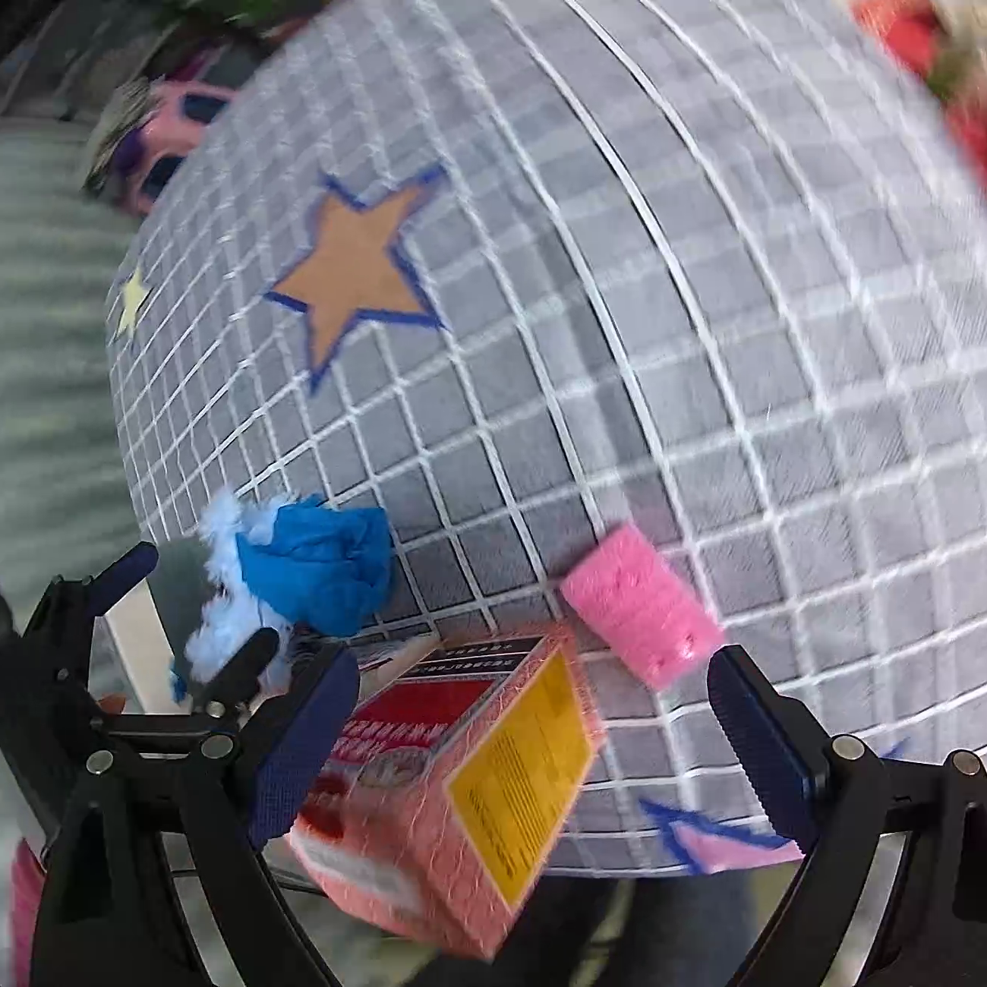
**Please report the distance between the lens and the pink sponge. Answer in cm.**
19.2

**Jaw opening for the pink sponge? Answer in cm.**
4.1

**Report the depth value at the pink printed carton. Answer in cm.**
12.2

